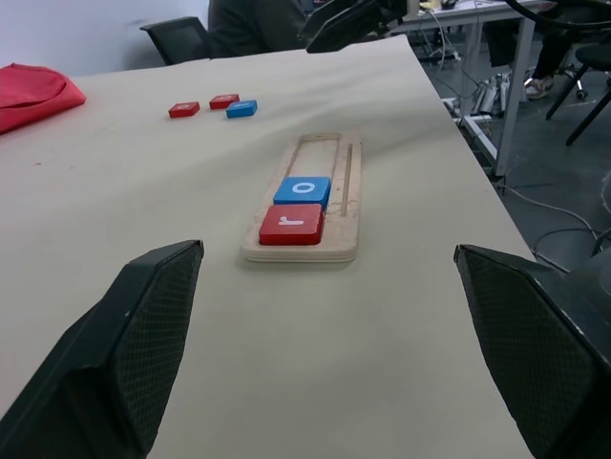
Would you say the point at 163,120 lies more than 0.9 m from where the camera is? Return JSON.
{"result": false}
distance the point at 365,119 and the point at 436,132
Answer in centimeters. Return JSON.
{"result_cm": 7.2}
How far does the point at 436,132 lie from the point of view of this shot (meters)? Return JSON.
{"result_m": 0.304}
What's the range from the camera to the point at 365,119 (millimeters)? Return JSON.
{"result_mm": 348}
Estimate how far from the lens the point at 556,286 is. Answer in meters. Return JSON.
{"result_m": 0.069}
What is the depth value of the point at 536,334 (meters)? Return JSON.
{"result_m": 0.068}
